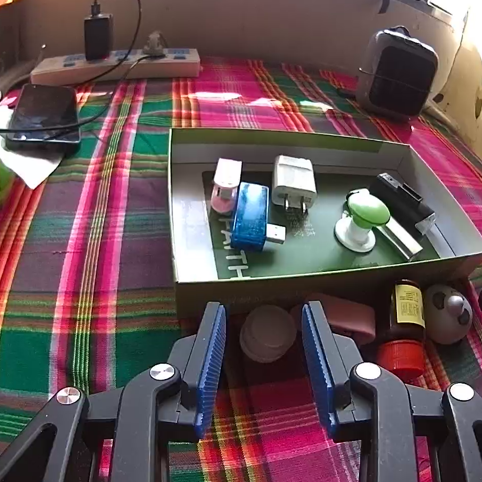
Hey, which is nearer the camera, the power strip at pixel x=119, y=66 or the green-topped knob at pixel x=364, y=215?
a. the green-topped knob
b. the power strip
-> a
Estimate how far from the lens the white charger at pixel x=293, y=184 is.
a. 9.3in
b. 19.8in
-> a
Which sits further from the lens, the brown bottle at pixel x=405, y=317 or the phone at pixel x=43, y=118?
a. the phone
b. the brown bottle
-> a
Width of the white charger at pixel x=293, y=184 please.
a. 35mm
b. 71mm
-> a
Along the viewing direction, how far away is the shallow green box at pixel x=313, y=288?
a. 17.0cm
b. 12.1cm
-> a
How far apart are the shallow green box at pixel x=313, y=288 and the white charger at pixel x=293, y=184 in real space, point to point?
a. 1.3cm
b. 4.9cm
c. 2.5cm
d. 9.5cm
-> d
